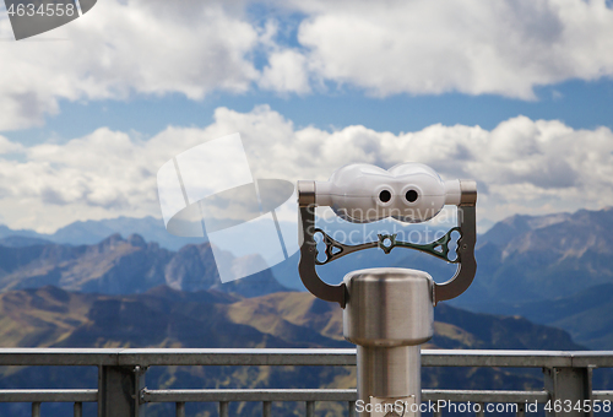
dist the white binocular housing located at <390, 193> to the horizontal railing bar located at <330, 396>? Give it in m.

1.20m

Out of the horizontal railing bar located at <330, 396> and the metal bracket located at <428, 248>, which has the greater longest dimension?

the horizontal railing bar

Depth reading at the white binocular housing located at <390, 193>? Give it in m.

1.74m

